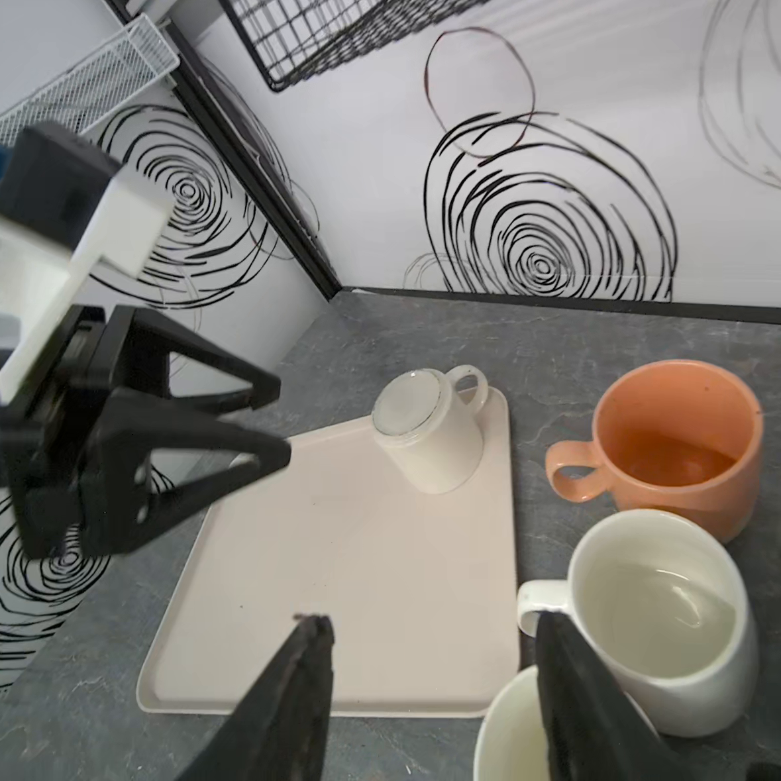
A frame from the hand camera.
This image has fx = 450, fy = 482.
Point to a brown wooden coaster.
brown wooden coaster not visible
Locate a mug with one point.
x=428, y=434
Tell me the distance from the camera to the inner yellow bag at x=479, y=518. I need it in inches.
not in the image
Can you see the tray? Write 1 for yes and 0 for no.
1
